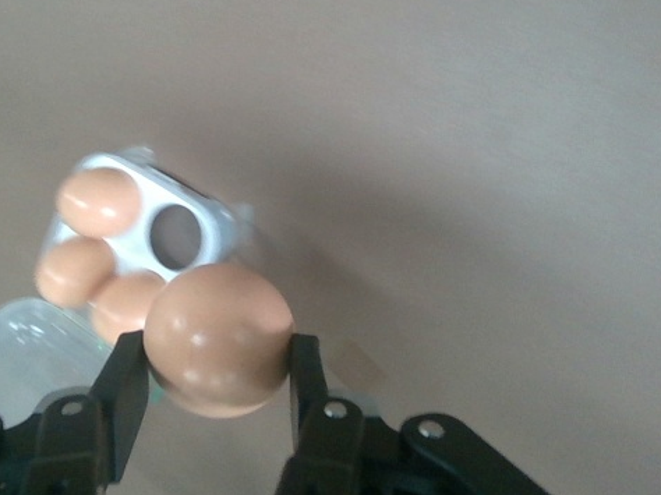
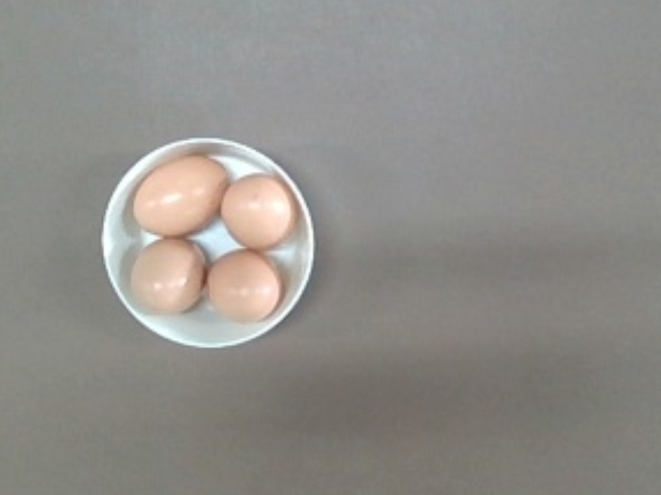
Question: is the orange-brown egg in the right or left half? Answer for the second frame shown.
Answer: left

